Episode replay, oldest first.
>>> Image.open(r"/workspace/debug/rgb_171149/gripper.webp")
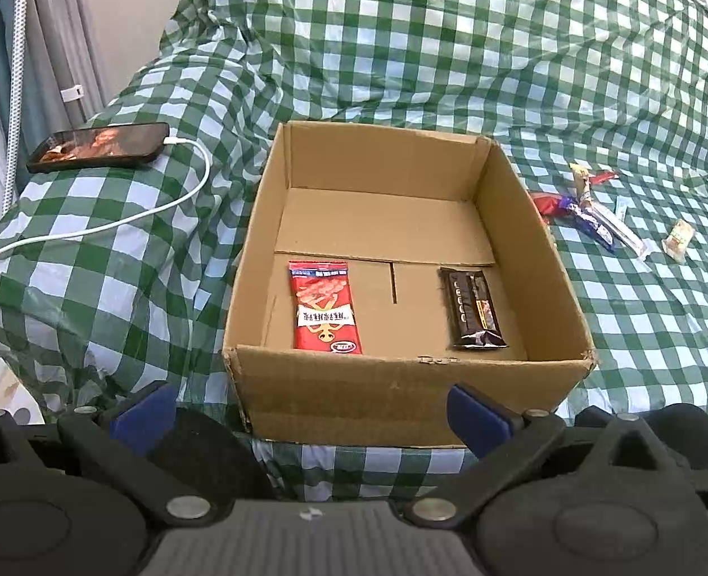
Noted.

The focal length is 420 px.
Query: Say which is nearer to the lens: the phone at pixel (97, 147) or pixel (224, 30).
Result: phone at pixel (97, 147)
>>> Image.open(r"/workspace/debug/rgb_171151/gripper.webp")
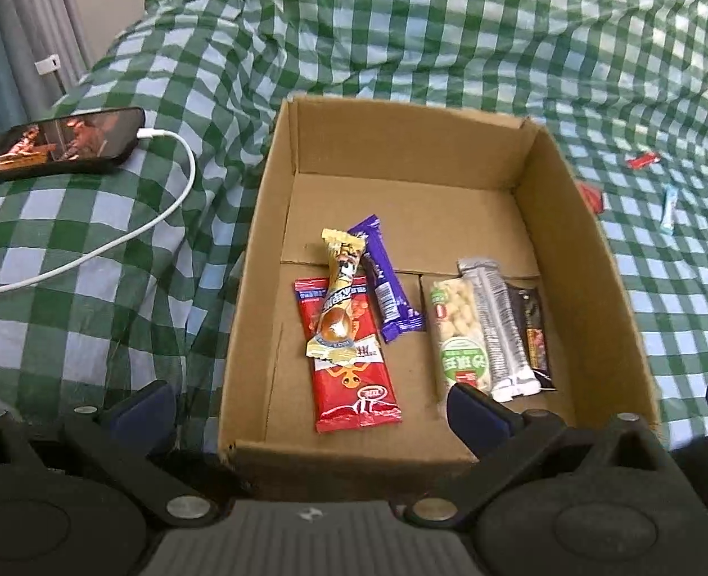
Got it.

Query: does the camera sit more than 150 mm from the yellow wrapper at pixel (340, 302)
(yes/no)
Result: yes
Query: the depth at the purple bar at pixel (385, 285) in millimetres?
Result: 359
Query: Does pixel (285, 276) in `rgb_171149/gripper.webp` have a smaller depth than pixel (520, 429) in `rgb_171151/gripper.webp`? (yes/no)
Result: no
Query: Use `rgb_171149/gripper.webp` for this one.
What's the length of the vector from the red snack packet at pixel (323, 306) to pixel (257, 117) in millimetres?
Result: 421
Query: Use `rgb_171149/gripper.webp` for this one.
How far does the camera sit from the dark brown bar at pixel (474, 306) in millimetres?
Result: 418
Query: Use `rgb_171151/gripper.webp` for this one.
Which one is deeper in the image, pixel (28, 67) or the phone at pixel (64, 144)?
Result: pixel (28, 67)
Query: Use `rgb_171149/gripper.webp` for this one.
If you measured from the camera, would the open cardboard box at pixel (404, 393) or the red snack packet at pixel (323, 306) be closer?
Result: open cardboard box
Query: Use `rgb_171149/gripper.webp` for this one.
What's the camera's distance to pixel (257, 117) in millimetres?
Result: 663
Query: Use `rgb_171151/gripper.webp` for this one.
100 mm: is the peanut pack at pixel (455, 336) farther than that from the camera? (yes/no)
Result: yes
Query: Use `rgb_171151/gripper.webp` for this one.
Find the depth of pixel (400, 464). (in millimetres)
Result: 204
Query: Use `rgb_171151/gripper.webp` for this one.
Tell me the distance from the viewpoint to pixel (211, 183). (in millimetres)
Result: 400
